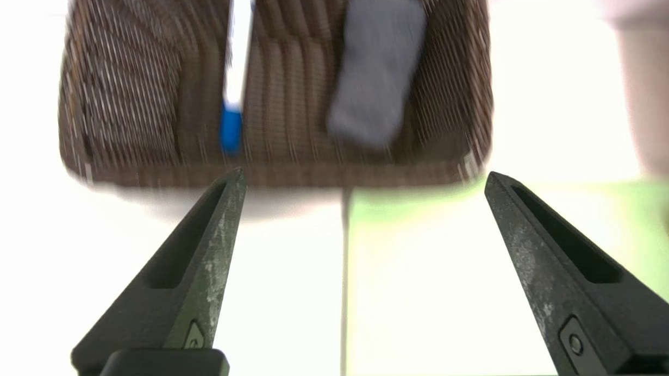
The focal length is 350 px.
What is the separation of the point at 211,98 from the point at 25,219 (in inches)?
8.30

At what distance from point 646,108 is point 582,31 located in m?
0.10

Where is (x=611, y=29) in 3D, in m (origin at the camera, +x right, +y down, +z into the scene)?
(0.287, -0.165, 0.358)

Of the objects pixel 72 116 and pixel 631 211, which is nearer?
pixel 72 116

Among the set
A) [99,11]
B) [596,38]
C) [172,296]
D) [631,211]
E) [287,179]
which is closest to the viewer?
[172,296]

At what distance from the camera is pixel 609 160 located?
1.069ft

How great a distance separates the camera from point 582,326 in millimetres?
73

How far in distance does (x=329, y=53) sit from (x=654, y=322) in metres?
0.33

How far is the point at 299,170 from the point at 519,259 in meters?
0.15

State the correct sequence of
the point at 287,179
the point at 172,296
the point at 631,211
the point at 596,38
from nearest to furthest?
the point at 172,296, the point at 287,179, the point at 631,211, the point at 596,38

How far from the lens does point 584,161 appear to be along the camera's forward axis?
326 millimetres

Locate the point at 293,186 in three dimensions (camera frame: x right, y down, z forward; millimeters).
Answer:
(-27, -1, 232)

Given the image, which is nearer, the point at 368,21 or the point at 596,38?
the point at 368,21

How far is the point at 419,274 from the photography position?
309 mm

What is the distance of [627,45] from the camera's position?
353mm

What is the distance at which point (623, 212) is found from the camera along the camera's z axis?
0.31m

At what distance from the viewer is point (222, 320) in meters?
0.31

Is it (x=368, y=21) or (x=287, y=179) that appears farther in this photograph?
(x=368, y=21)

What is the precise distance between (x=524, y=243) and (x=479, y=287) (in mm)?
229

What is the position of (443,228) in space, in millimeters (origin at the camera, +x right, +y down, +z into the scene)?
(99, 37, 316)

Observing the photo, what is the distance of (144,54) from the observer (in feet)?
1.00

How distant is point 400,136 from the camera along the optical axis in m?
0.32

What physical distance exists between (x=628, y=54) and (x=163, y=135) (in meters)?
0.47
